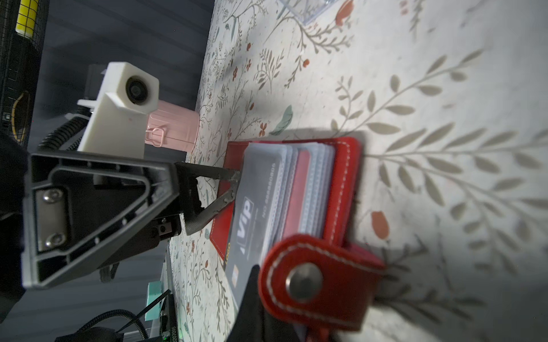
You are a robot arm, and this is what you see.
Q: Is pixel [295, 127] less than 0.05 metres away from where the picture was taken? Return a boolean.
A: False
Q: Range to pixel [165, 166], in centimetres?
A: Roughly 10.8 centimetres.
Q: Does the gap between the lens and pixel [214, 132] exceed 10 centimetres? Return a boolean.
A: True
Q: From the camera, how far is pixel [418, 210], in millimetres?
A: Roughly 58 millimetres.
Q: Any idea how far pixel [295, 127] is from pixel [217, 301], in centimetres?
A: Roughly 16.1 centimetres.
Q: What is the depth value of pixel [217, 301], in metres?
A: Roughly 0.176 metres.
